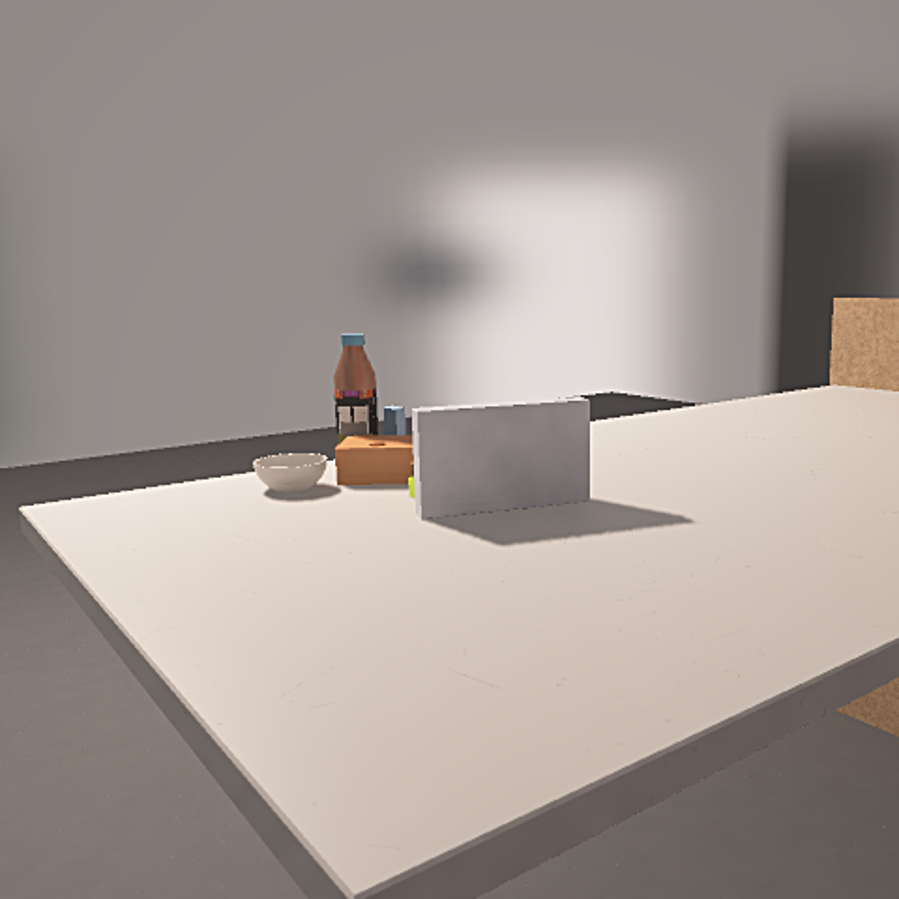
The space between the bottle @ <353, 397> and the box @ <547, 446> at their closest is 241 millimetres.
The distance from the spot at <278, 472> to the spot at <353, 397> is 165 millimetres.
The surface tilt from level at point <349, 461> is 90 degrees.
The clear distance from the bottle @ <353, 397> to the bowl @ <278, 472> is 68 millimetres.
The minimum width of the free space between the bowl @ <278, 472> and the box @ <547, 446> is 160 millimetres.
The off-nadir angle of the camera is 79 degrees.
